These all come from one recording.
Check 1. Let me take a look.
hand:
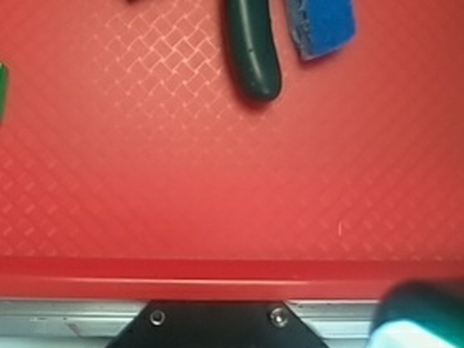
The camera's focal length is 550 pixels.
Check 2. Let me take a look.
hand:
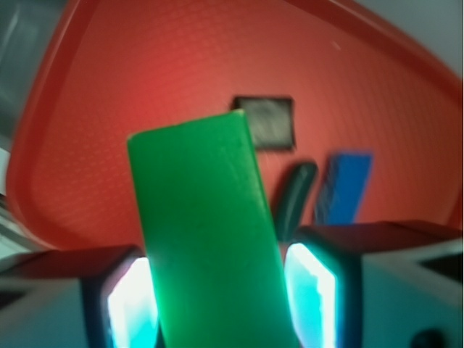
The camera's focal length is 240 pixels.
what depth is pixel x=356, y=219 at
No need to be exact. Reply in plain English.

About 8 inches.

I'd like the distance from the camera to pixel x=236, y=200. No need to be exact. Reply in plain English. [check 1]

Estimated at 11 inches.

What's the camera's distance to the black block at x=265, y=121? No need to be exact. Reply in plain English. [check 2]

7 inches or so.

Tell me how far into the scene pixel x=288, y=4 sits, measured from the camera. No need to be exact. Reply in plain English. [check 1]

The depth is 11 inches.

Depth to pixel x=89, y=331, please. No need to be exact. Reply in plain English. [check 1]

Looks like 11 inches.

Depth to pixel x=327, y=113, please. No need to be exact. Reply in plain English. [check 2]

I'd estimate 8 inches.

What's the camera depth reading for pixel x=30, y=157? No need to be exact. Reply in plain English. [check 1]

Estimated at 11 inches.

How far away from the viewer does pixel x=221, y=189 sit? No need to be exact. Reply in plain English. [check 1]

I'd estimate 11 inches.

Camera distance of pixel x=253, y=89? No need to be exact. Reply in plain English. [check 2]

About 7 inches.

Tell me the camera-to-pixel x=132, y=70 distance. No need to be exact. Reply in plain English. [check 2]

7 inches from the camera.

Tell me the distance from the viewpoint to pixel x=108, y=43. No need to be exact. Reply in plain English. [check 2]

Pixel x=108, y=43 sits about 7 inches away.

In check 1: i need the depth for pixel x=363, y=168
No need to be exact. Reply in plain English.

Approximately 11 inches.

